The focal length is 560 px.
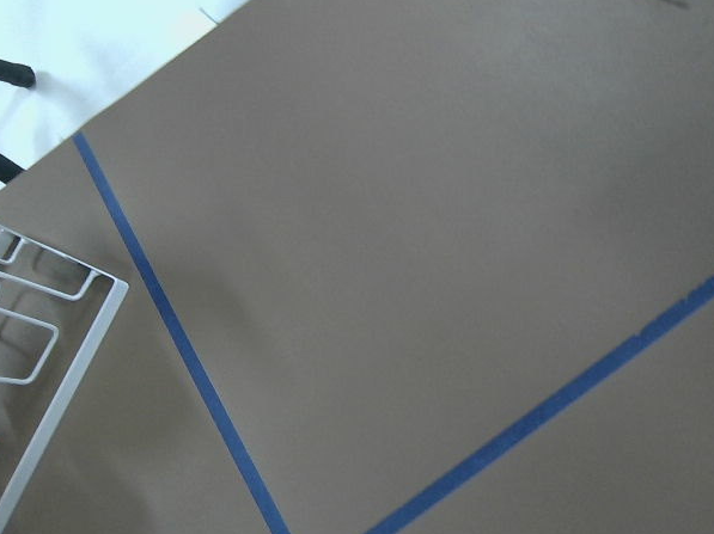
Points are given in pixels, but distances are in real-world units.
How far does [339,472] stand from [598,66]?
31.2 cm

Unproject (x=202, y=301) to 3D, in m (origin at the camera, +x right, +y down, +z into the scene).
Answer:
(-0.108, 0.024, 0.392)

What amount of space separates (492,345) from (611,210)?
0.11 m

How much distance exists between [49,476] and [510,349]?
31.8 cm

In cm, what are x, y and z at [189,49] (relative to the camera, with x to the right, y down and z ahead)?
(-14.2, -18.4, 47.7)

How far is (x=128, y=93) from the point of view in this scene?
1.569 ft

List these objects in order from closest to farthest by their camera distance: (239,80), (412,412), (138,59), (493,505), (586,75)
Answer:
(493,505)
(412,412)
(586,75)
(239,80)
(138,59)

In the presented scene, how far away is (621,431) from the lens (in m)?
0.30

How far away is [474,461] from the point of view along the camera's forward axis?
12.22 inches

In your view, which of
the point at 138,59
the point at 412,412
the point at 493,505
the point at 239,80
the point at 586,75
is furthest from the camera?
the point at 138,59

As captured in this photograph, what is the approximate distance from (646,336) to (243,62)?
0.36 meters

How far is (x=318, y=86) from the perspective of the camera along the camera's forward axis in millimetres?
427

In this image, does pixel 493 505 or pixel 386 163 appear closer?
pixel 493 505

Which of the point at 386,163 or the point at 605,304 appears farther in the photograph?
the point at 386,163

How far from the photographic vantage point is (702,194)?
1.067 ft

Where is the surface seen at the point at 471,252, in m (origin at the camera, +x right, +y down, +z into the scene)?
(0.073, -0.009, 0.351)

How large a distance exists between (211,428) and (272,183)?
0.18 metres

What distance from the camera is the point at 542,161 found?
14.12 inches

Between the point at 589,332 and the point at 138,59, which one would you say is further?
the point at 138,59

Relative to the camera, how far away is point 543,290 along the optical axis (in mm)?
331

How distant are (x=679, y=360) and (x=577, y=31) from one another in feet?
0.76

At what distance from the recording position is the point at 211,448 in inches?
13.96

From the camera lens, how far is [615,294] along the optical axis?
320mm
